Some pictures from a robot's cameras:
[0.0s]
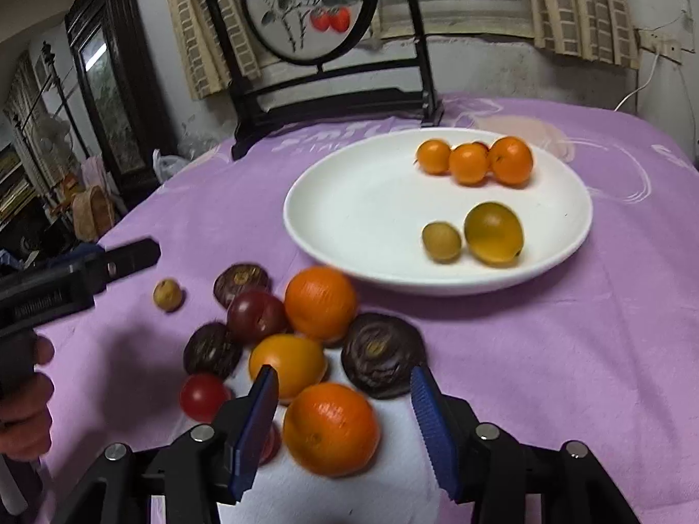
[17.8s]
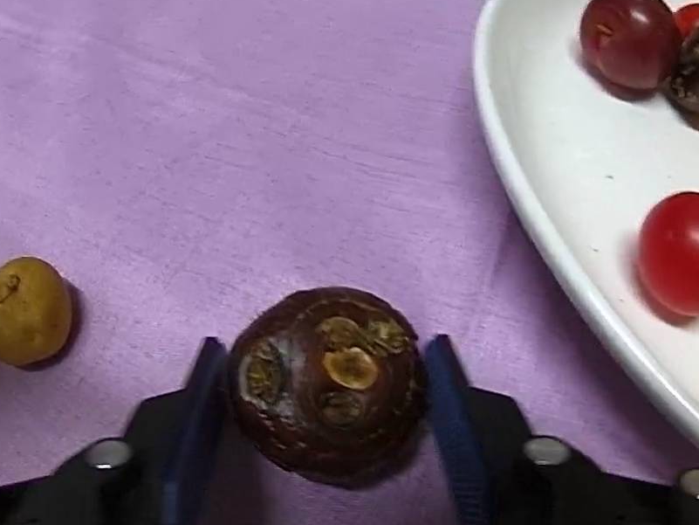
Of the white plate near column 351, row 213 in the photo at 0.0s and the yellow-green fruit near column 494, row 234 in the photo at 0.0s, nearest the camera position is the yellow-green fruit.
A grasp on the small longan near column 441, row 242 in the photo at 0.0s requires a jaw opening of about 0.025 metres.
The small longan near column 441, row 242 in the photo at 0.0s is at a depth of 0.192 metres.
